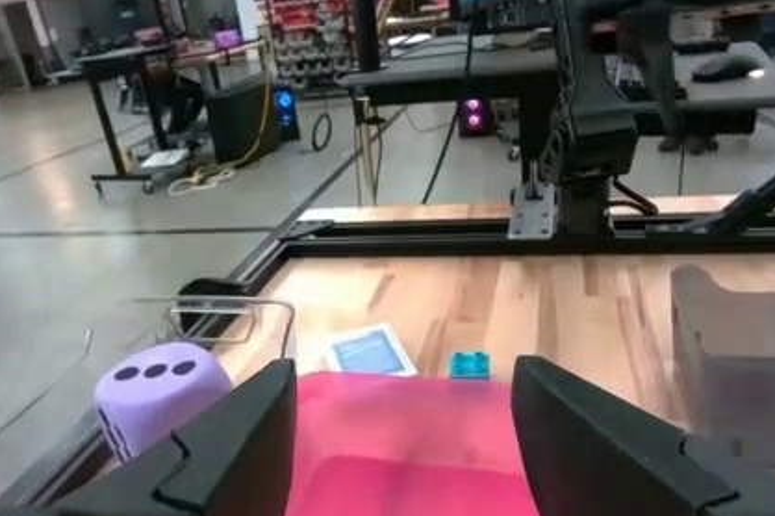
If the gripper closed right now aiming at the small blue brick at pixel x=470, y=362, on which side of the small blue brick at pixel x=470, y=362, from the camera's view, would the gripper close, left or right?
Answer:
left
Placing cropped thumbnails of the purple die at pixel x=156, y=390 and the small blue brick at pixel x=470, y=362 side by side in their original left-to-right order, which would be at the right end, the purple die at pixel x=156, y=390 or the small blue brick at pixel x=470, y=362?
Answer:
the small blue brick
